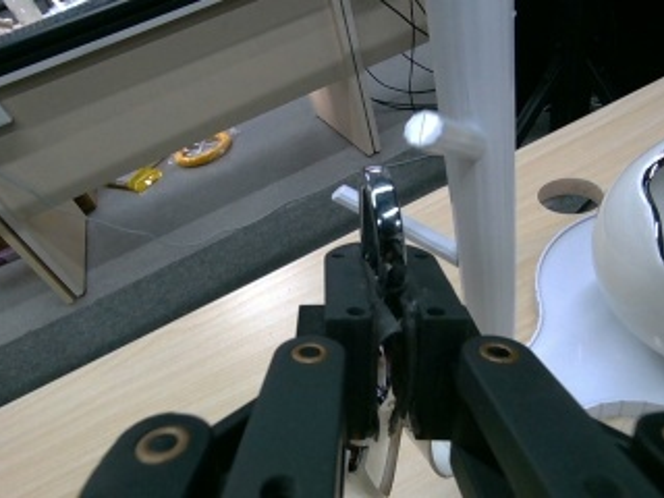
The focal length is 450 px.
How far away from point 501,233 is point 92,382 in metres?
0.33

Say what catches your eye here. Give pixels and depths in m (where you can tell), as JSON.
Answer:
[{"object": "metal key ring", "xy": [382, 212]}, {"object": "short peg", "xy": [438, 131], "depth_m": 0.107}]

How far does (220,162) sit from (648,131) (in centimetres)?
170.8

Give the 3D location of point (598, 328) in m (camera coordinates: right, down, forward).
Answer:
(0.153, 0.046, 0.255)

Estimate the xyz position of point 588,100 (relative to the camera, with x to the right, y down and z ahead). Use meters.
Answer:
(0.725, -0.420, 1.253)

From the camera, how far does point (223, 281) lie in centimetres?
137.4

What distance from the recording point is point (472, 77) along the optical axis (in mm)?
109

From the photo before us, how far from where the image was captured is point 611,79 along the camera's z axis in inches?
46.32

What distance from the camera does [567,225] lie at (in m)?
0.34

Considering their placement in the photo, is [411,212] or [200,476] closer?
[200,476]

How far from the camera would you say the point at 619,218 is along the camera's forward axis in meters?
0.21

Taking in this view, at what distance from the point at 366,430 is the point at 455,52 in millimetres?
86

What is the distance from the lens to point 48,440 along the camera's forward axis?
0.32 meters

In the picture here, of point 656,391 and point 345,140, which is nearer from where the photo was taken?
point 656,391

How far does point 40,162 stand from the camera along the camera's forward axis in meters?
1.17

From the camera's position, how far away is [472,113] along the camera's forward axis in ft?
0.38

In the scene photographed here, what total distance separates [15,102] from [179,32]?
42.4cm

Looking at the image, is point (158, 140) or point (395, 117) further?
point (395, 117)
